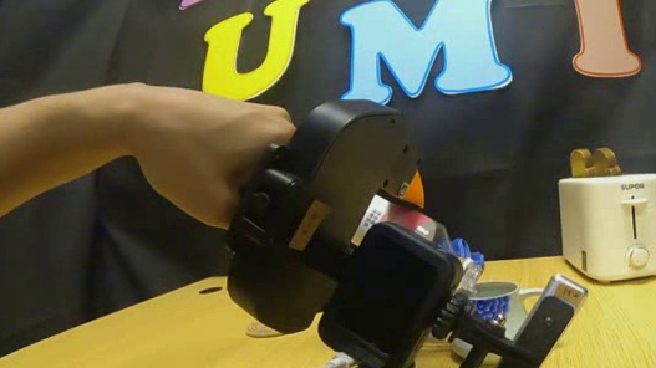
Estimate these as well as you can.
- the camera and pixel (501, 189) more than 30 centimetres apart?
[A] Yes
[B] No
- A
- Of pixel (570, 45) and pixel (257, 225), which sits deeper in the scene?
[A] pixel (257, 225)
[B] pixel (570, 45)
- B
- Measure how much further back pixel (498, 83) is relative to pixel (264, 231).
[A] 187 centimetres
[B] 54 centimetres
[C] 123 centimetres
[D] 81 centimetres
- B
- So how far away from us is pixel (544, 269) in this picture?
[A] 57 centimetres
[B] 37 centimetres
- A
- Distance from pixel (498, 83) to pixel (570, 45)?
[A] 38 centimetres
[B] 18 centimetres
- B
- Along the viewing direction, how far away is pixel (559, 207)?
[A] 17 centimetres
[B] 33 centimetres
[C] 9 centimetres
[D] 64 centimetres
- D
